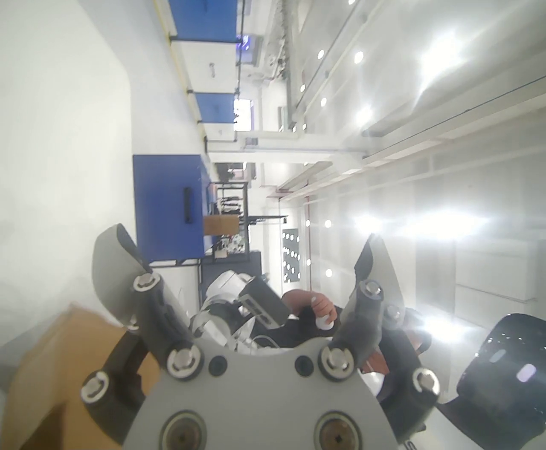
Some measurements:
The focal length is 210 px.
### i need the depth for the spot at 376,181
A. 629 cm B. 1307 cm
A

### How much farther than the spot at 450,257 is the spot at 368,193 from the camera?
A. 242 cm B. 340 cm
A

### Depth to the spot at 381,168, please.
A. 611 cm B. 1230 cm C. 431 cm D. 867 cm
A

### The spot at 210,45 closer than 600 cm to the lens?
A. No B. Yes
B

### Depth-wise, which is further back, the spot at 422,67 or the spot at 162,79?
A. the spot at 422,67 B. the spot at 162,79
A

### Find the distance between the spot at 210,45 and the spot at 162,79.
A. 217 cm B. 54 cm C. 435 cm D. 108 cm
D

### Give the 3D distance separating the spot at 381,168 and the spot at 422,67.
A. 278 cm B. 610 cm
A

